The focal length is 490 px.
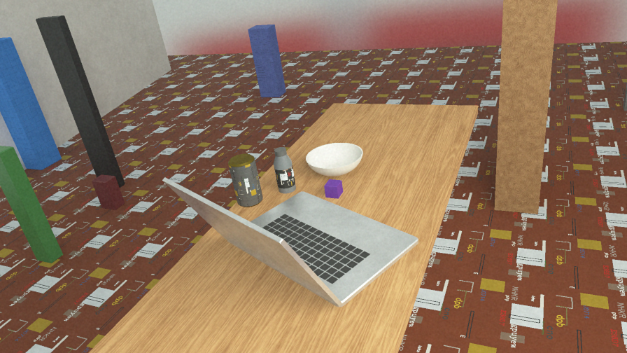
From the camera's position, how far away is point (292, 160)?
144.6 cm

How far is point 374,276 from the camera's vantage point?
3.061 feet

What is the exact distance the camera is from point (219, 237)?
3.739 feet

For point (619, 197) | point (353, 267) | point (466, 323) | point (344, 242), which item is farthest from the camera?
point (619, 197)

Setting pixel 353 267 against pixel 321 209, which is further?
pixel 321 209

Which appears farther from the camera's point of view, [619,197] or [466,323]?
[619,197]

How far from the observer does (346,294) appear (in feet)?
2.94

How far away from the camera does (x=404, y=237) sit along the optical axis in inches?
40.36

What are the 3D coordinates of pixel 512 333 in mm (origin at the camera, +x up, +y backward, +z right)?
(-578, -1817, 732)

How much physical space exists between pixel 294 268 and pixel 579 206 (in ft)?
6.89

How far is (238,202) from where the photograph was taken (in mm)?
1244

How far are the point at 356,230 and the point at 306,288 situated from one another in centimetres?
19.3

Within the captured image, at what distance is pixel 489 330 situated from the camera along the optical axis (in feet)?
6.05

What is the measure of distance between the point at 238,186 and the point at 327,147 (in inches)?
12.22

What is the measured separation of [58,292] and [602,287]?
2437mm

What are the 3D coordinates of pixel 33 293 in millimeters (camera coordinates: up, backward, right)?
(-577, -2430, -1376)

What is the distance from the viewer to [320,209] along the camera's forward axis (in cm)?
116.4

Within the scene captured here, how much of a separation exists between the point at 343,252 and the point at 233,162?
1.230 feet

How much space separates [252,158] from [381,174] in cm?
34.4

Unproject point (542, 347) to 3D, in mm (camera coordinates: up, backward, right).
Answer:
(-604, -1745, 810)

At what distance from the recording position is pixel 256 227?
0.77 meters

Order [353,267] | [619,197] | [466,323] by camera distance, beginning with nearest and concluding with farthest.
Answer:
1. [353,267]
2. [466,323]
3. [619,197]
